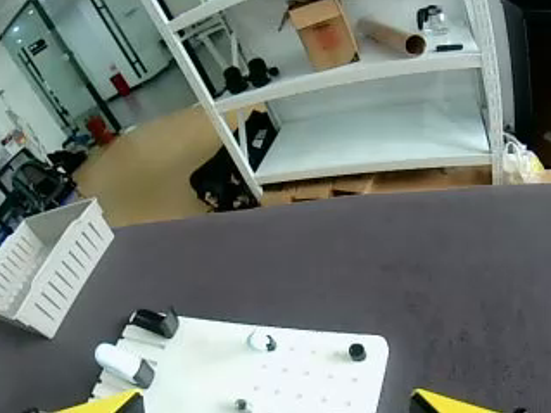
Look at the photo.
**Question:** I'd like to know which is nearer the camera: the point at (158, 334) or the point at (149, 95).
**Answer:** the point at (158, 334)

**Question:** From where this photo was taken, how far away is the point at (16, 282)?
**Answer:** 0.67m

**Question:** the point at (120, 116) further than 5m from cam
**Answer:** no

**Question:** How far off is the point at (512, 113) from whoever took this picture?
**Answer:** 1.46m

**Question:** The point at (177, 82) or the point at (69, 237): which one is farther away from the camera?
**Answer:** the point at (177, 82)

